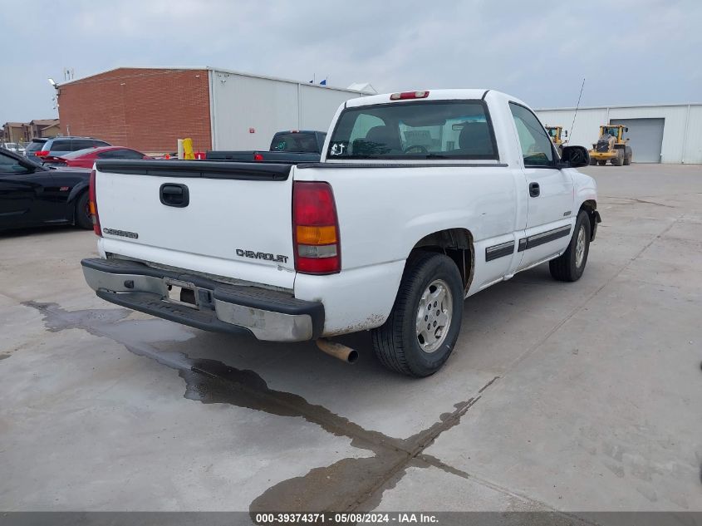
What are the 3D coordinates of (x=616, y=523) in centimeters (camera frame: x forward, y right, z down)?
(231, 111, 109)

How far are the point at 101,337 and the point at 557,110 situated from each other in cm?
5423

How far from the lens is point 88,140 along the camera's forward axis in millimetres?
19078

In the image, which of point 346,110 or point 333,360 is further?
point 346,110

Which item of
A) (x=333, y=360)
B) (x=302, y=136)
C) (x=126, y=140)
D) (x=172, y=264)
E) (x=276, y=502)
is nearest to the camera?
(x=276, y=502)

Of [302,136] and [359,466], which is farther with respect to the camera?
[302,136]

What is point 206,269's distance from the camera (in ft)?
10.4

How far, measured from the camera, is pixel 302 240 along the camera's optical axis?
276 cm

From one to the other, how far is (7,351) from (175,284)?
1897 mm

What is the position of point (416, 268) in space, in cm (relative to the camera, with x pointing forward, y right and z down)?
(338, 40, 4)

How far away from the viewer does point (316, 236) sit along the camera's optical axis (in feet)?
8.98

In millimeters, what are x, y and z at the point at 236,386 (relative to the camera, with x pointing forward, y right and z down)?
(3594, -742, 802)

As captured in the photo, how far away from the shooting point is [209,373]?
3.79 metres

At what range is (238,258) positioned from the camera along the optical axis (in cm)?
304

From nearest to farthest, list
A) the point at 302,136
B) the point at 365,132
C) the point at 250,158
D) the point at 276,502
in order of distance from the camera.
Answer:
1. the point at 276,502
2. the point at 365,132
3. the point at 250,158
4. the point at 302,136

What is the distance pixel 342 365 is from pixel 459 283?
39.4 inches

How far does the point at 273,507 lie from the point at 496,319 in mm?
2998

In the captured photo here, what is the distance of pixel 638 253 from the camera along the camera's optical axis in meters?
7.83

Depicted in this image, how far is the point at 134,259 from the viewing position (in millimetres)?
3676

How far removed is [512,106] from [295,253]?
2.84m

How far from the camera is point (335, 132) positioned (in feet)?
17.0

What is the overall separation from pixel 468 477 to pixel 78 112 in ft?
134

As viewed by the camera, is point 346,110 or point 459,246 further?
point 346,110
